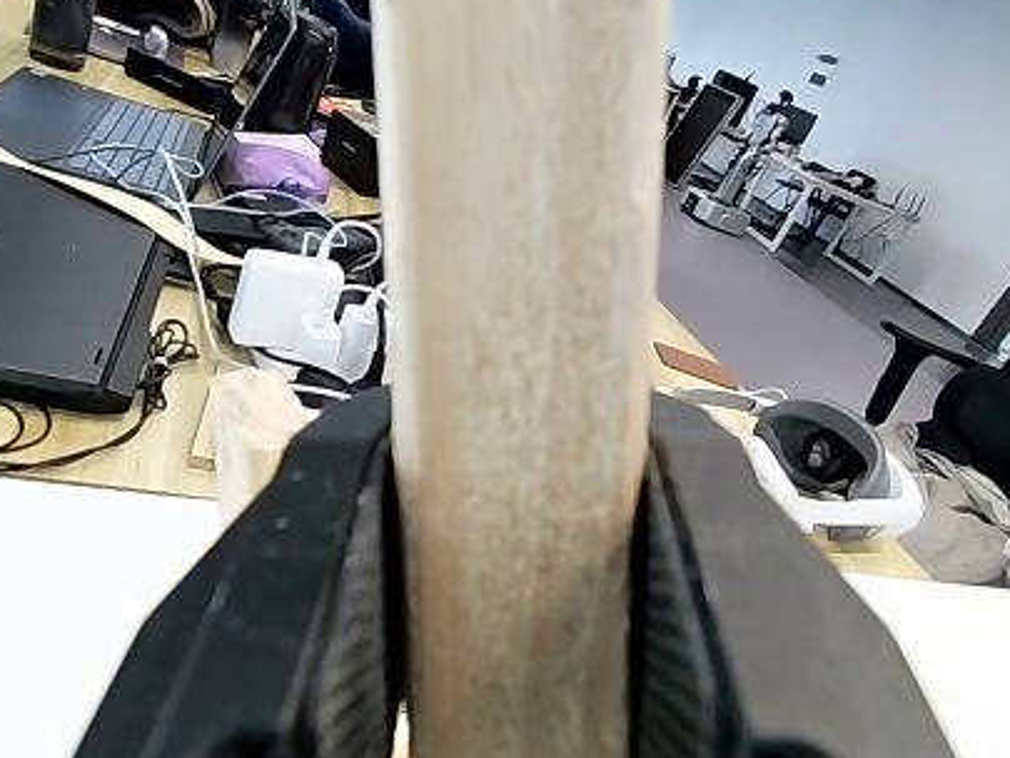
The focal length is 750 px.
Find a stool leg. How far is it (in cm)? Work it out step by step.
Pixel: (522, 135)
Edges: (392, 385), (649, 385)
Size in the image = 649 - 392 = 257 px
Actual size ≈ 2.4 cm
Depth = focal length * actual size / size in the image = 750 * 2.4 / 257 = 7.0 cm
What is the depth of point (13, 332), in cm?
52.1
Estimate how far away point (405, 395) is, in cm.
6.9
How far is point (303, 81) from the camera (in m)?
1.058
